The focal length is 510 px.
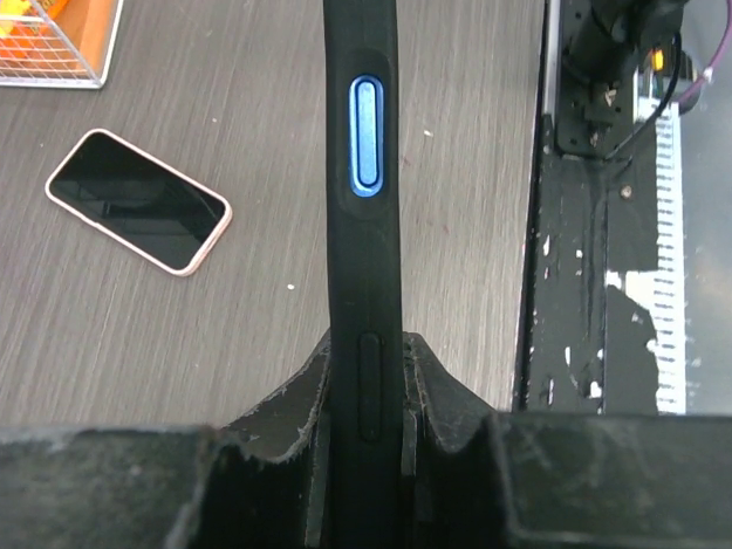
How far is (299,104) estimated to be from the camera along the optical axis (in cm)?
47.0

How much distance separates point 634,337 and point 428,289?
174 mm

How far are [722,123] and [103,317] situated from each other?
578 millimetres

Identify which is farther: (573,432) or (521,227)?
(521,227)

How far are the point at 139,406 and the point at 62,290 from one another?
119mm

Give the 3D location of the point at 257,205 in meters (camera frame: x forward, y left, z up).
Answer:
(0.442, 0.094, 0.060)

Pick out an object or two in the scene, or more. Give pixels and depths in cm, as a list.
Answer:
- black phone case (363, 205): 8.1 cm

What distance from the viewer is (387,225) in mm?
81

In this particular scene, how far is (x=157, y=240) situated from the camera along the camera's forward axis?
426 mm

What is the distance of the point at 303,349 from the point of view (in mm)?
409

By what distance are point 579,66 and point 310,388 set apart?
18.18 inches

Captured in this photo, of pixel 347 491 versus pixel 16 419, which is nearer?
pixel 347 491

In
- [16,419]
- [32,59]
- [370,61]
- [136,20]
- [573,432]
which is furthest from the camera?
[136,20]

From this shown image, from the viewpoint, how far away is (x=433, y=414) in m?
0.08

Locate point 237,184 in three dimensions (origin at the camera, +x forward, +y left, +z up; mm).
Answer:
(448, 113, 79)

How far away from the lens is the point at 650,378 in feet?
1.30

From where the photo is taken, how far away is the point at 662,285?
41.9 centimetres

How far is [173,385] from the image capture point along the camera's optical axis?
40.2 centimetres
